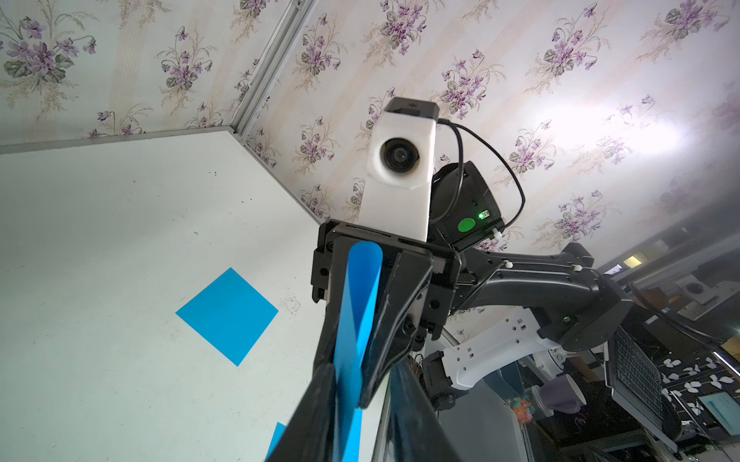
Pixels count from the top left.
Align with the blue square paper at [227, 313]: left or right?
left
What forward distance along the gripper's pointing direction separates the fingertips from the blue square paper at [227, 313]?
approximately 266 millimeters
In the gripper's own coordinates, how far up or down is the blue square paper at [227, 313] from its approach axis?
down by 230 millimeters
